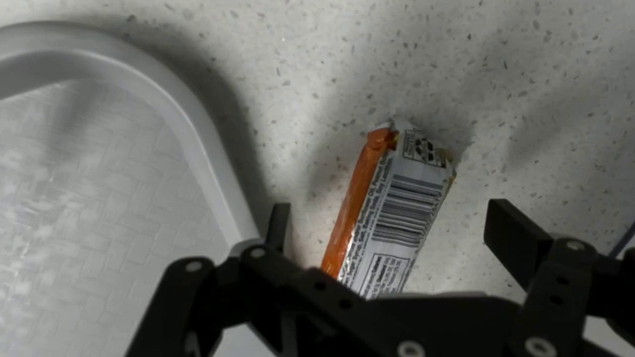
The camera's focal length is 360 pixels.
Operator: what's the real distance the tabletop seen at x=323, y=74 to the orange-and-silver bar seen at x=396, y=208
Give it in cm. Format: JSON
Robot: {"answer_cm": 6.8}
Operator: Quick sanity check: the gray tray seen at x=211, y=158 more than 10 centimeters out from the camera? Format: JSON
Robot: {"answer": true}
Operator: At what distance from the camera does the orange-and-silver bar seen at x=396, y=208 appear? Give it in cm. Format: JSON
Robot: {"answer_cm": 16.0}
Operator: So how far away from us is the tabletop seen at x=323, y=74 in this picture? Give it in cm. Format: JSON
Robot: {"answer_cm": 16.1}
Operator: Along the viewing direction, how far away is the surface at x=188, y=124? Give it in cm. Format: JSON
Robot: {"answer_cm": 14.5}
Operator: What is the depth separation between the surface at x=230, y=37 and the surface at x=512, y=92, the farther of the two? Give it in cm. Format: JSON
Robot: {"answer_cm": 2.5}
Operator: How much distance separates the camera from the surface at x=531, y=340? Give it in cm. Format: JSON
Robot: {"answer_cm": 7.0}
